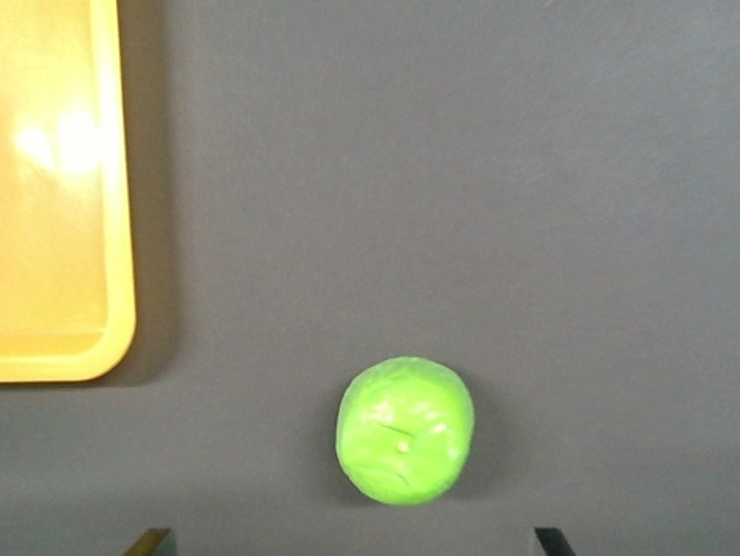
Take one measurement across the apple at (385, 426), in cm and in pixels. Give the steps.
Physical size ≈ 6.6 cm
Edge pixels: (336, 417), (470, 444)
Size in pixels = √((470 - 336)² + (444 - 417)²) = 137 px
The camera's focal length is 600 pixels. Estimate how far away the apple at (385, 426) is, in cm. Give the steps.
Depth = focal length × physical size / size in pixels = 600 × 6.6 / 137 = 28.9 cm
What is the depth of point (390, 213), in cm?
34.0
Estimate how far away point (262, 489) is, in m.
0.36
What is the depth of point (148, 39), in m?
0.34
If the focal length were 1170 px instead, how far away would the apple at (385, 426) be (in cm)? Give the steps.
Depth = focal length × physical size / size in pixels = 1170 × 6.6 / 137 = 56.4 cm
